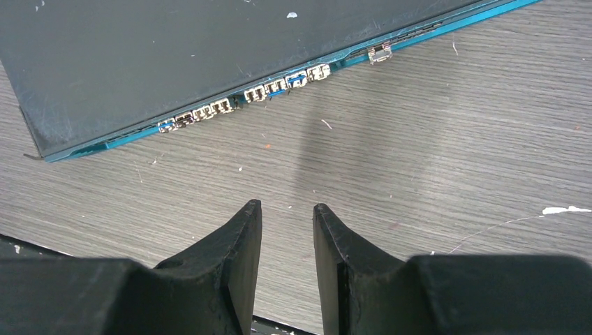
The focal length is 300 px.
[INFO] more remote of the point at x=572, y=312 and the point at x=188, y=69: the point at x=188, y=69
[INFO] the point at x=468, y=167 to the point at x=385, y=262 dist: 16.4 cm
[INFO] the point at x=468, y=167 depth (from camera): 20.5 cm
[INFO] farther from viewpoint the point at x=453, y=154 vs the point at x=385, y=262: the point at x=453, y=154
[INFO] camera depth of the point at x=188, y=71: 18.8 cm
